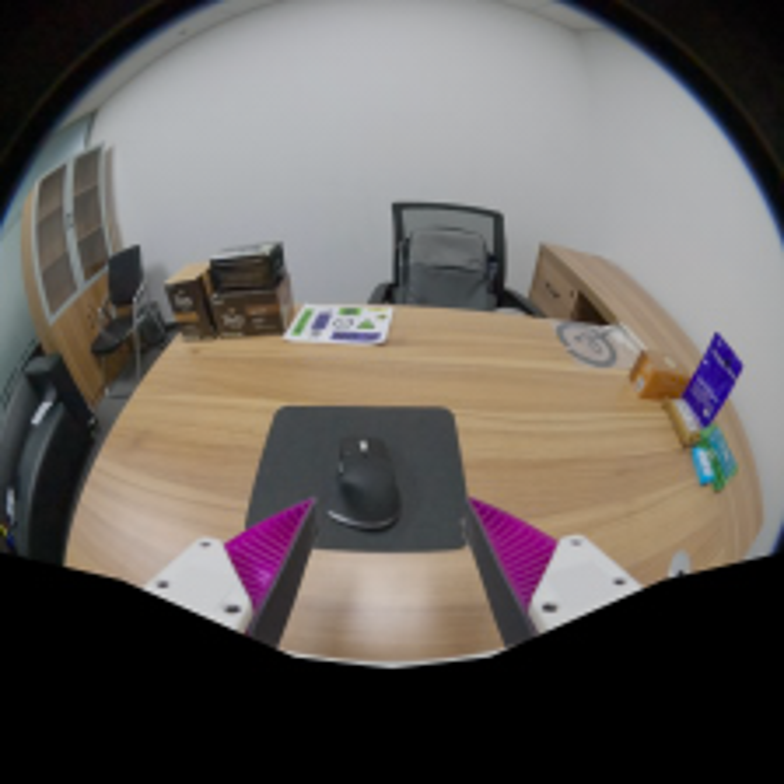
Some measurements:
**Question:** would the dark mouse be more than 100 millimetres across
Return a boolean.
**Answer:** False

**Question:** Could you estimate how far the dark mouse is from the camera (millimeters)? No need to be exact. Leave out the unit.
**Answer:** 300

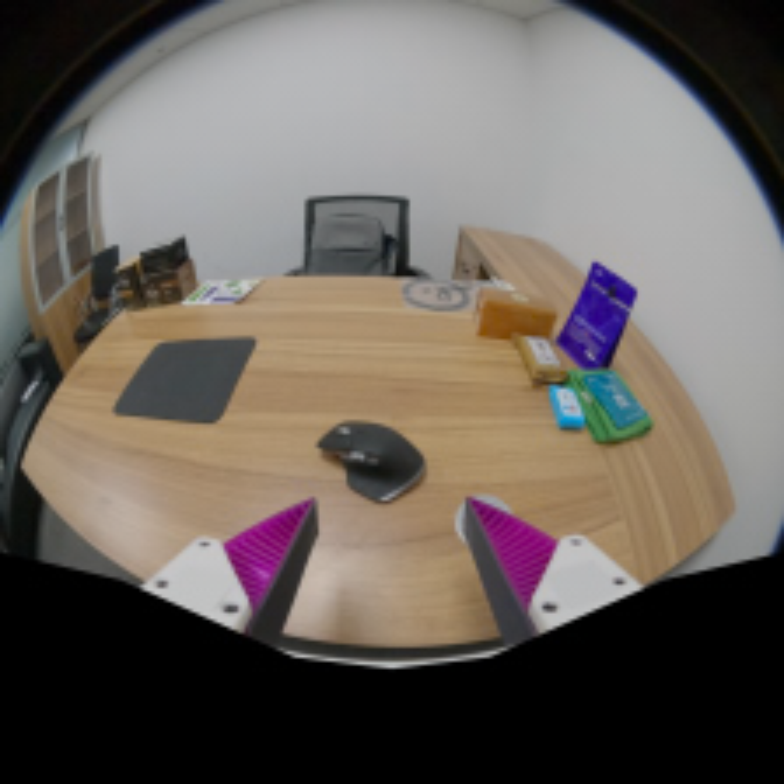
**Question:** Could you estimate how far the dark mouse is from the camera (millimeters)? No need to be exact. Leave out the unit.
**Answer:** 306

